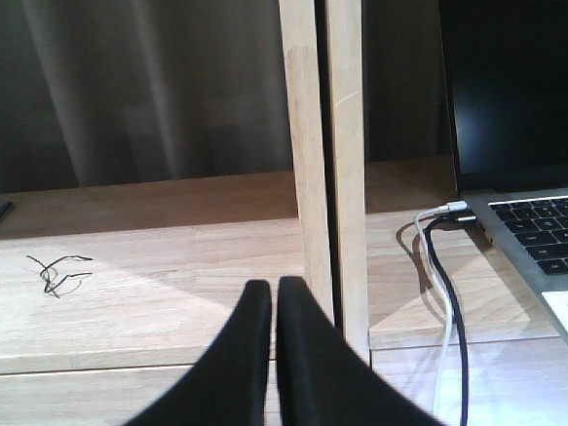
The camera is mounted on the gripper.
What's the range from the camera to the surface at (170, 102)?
~65.3 centimeters
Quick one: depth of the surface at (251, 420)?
~6.5 centimeters
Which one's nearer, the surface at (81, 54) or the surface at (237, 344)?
the surface at (237, 344)
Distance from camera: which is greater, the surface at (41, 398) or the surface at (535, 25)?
the surface at (535, 25)
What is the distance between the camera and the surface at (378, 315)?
~36.3 centimeters
